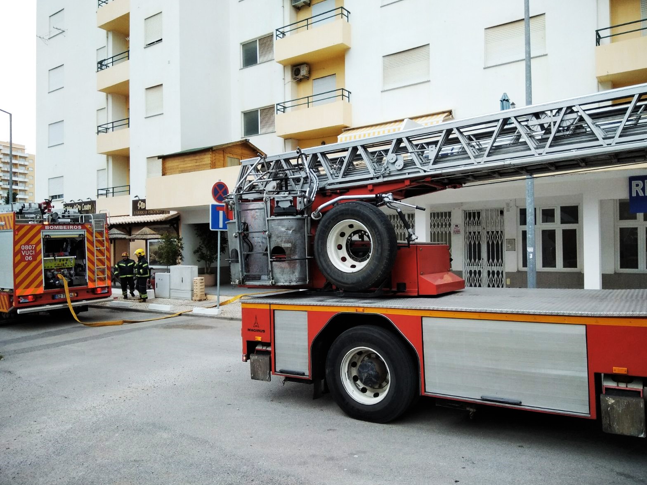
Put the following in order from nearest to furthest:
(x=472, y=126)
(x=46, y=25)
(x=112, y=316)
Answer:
(x=472, y=126)
(x=112, y=316)
(x=46, y=25)

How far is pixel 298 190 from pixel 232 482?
365 cm

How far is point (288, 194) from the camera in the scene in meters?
6.43

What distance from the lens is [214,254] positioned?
21.1 meters

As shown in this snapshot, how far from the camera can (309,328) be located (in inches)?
227

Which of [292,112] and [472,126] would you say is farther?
[292,112]

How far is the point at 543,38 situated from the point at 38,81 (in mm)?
29234

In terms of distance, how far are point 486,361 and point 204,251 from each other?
17.7m

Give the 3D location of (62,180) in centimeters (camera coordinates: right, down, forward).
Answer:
(-1520, -362, 2918)

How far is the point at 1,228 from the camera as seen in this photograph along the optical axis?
12.2 meters

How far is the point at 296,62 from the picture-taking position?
19.8 metres

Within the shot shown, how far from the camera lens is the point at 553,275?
50.8ft

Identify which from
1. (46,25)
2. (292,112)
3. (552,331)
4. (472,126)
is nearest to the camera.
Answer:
(552,331)

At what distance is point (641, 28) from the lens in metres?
12.9

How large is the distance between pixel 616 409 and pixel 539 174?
2.82 m

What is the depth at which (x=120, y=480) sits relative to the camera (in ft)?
13.4

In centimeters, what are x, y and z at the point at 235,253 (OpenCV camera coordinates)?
(-115, 15, 654)

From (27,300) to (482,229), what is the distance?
43.7ft

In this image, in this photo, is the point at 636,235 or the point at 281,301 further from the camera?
the point at 636,235

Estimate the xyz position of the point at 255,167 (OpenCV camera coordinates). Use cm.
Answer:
(-95, -104, 693)

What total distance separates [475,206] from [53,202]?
24.8 m

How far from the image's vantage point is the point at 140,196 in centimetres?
2341

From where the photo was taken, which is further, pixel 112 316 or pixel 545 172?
pixel 112 316
